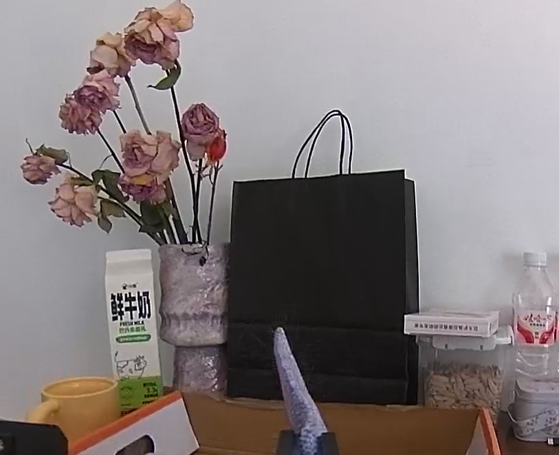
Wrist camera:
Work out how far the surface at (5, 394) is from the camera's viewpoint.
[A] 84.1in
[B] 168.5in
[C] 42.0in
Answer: [C]
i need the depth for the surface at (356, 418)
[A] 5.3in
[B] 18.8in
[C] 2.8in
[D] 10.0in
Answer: [B]
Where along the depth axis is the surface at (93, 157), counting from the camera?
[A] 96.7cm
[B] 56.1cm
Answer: [A]
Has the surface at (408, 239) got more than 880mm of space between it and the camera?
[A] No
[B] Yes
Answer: [A]
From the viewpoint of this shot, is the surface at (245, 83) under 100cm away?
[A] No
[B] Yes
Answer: [B]
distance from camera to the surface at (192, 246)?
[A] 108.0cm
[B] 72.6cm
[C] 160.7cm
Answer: [B]
